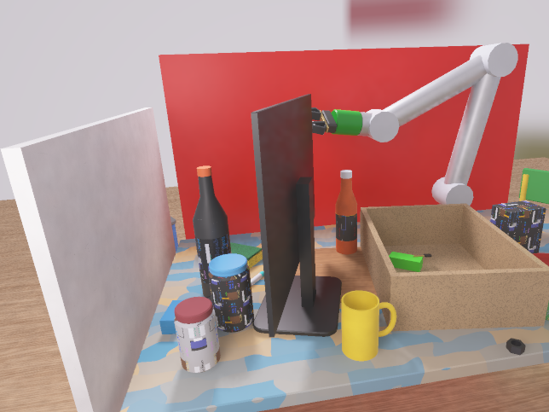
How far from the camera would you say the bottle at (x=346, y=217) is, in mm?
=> 1016
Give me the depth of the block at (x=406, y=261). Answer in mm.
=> 936
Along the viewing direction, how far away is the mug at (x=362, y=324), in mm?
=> 633
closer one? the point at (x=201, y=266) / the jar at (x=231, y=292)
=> jar at (x=231, y=292)
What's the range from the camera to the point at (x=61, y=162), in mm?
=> 540
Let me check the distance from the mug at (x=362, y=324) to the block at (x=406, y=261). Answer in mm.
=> 359
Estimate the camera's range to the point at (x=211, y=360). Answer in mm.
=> 664
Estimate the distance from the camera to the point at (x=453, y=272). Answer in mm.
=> 684
